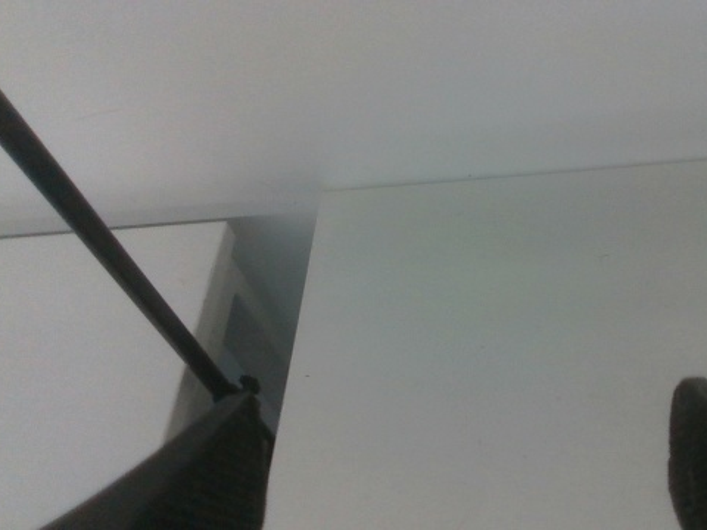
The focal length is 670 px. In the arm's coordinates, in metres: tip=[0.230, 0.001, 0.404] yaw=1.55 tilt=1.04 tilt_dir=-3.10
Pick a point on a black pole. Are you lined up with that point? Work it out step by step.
Black pole: pixel (2, 118)
Where the gripper would land if lowered straight down: below the image
Error right in the image ≈ -0.248 m
Error up in the image ≈ 0.232 m
Image right, in the arm's axes = (cos(yaw), sin(yaw)) = (cos(1.55), sin(1.55)) = (0.021, 1.000)
Image up, in the arm's axes = (-sin(yaw), cos(yaw)) = (-1.000, 0.021)
Move = error right * image right + error up * image up = -0.248 * (0.021, 1.000) + 0.232 * (-1.000, 0.021) = (-0.237, -0.243) m
New position = tip + move = (0.230, 0.001) + (-0.237, -0.243) = (-0.007, -0.242) m
Distance to move = sqrt((-0.237)^2 + (-0.243)^2) = 0.339 m
Lined up (within 0.02 m)? 0.339 >= 0.02, so no
